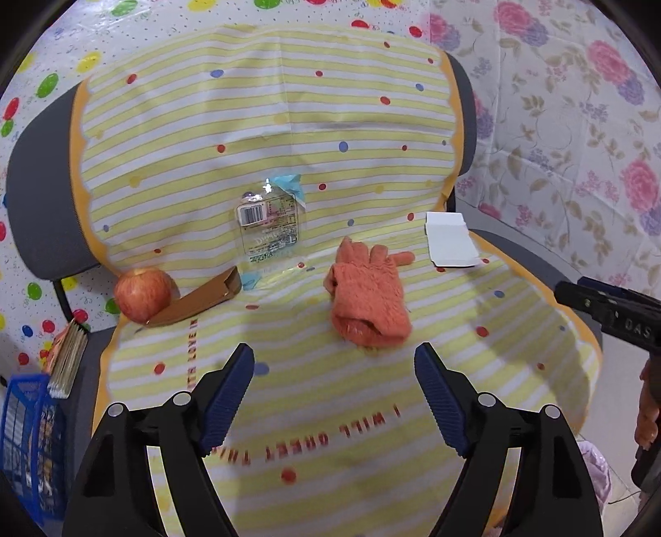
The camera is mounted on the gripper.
Quick one: the striped cloth near (475, 372) nearer the lens than the spot at pixel (477, 235)?

yes

Need to know the nearer one: the spot at pixel (393, 219) or the spot at pixel (341, 388). Reply in plain English.

the spot at pixel (341, 388)

Say how far the spot at pixel (477, 235) is from the striped cloth near (475, 372). Reply in plain English.

About 28.1 centimetres apart.

How far do you reckon the spot at pixel (295, 378) is from the spot at pixel (341, 388)? Reply in plain English.

~3.8 centimetres

Going by depth from the camera, is the spot at pixel (146, 165) the nearer one relative to the spot at pixel (165, 292)?

yes

